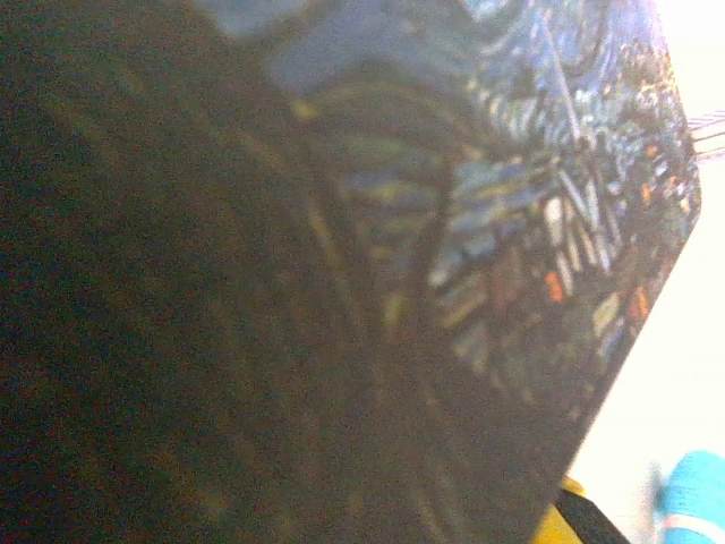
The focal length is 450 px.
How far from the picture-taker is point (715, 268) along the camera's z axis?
22.07 inches

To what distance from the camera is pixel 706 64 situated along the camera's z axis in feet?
1.609

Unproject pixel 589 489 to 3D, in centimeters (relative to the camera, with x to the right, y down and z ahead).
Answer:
(12.2, 11.2, 23.0)

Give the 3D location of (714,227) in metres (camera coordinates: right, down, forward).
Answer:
(0.466, -0.060, 0.572)

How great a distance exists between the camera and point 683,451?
1.219 ft

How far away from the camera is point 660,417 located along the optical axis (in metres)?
0.337

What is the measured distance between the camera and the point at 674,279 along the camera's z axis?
1.393ft

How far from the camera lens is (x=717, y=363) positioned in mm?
531

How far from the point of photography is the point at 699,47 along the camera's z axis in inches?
18.53

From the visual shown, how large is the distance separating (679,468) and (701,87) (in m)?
0.454

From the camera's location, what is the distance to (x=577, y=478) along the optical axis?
0.220m

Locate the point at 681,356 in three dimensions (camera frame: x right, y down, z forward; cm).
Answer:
(30.3, 7.7, 41.0)

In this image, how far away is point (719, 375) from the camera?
53.0 centimetres
